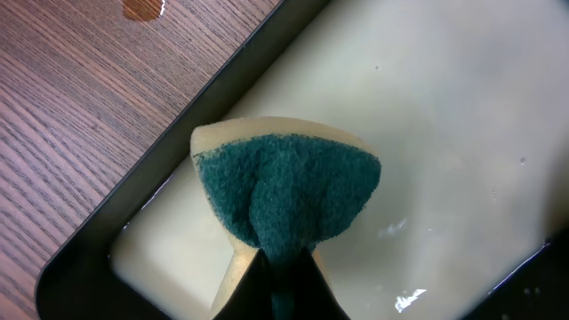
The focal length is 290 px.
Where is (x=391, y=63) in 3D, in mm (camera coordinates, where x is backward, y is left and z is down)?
(-140, -52, -47)

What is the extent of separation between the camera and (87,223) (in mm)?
109

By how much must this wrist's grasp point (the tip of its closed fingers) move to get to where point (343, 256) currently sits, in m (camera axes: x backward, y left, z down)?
(-0.061, -0.033, 0.018)

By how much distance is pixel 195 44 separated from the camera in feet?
0.46

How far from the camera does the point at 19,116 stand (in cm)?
14.4

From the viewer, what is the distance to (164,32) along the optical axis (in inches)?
5.48

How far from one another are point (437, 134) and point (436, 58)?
3.8cm

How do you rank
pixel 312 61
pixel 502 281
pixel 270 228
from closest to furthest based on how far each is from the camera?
pixel 270 228 → pixel 312 61 → pixel 502 281

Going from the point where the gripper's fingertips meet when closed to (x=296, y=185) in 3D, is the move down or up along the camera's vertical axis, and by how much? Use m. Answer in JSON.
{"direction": "up", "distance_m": 0.027}

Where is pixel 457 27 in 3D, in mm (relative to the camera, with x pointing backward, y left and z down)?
(-138, -83, -64)

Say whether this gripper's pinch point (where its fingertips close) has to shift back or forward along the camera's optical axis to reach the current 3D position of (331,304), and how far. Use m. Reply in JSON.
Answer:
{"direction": "back", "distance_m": 0.035}

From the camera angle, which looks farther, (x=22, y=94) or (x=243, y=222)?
(x=22, y=94)

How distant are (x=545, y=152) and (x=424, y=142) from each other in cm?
6.4

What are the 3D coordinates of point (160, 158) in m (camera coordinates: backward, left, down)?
(-0.118, 0.051, -0.001)

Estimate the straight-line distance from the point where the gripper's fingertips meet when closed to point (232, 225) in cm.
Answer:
2.3

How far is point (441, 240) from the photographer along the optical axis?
0.512 ft

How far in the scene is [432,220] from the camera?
6.06 inches

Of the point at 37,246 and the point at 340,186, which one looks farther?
the point at 37,246

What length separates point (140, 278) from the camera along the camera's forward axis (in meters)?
0.15

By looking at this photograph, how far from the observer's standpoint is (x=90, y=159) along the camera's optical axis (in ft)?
0.48

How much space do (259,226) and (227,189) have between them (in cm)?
1.4

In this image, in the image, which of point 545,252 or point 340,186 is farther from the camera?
point 545,252

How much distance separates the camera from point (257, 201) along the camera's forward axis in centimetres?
8.4

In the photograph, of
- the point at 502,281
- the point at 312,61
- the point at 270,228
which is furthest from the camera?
the point at 502,281

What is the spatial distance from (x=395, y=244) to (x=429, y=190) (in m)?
0.03

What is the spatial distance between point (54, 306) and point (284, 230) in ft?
0.36

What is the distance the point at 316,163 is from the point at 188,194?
3.40 inches
